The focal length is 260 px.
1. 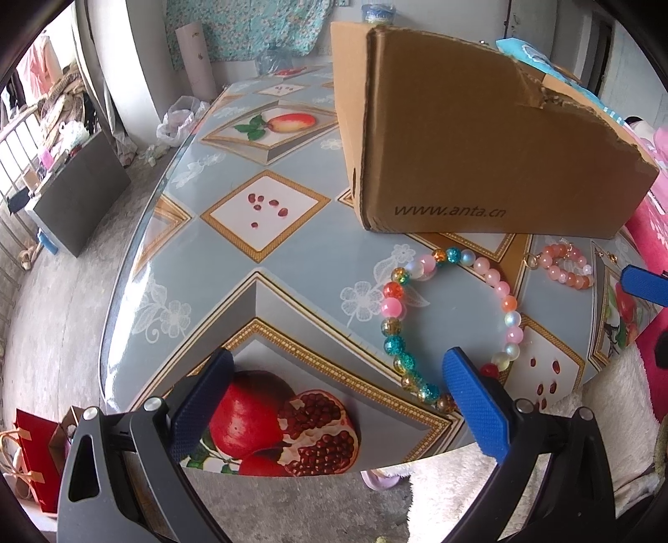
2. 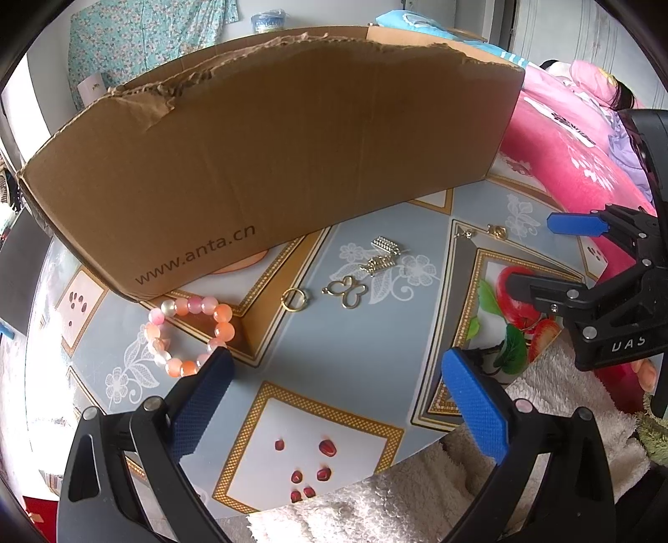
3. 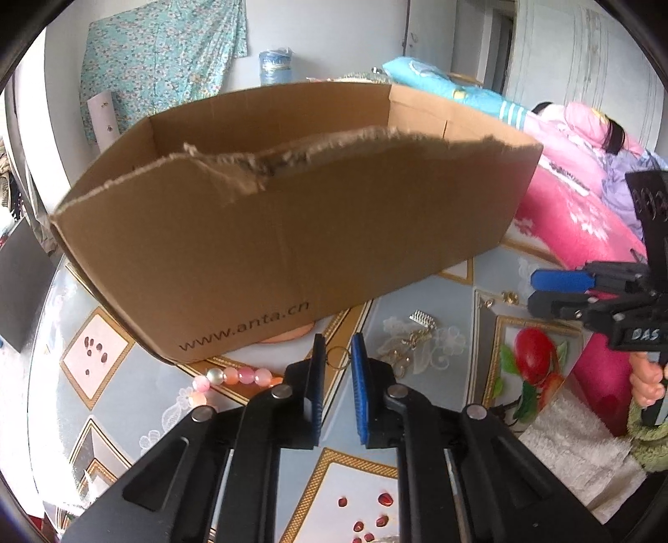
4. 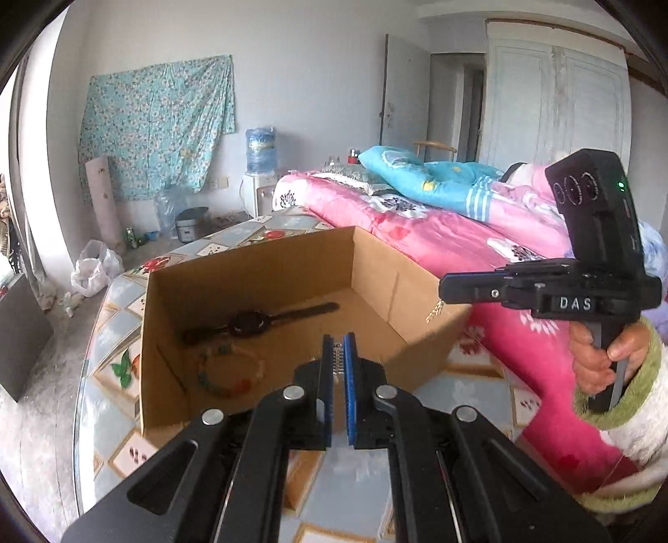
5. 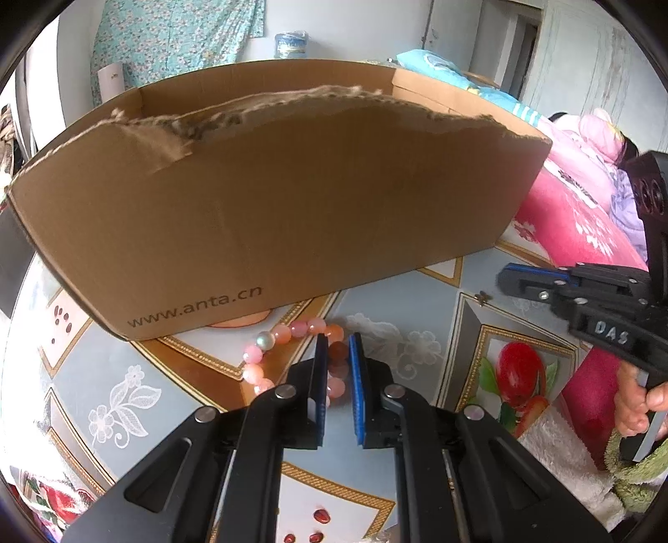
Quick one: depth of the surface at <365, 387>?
0.083 m.

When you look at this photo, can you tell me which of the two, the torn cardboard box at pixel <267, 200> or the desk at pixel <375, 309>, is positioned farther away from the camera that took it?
The desk.

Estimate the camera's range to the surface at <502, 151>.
0.105 m.

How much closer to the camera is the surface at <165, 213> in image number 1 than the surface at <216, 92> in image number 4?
1.271 m.

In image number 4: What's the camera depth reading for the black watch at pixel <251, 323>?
0.337 m.

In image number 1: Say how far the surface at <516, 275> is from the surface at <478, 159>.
0.082 m.

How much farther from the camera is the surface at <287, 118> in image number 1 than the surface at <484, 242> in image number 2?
0.095 m.

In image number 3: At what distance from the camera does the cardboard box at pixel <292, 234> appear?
0.101 m.

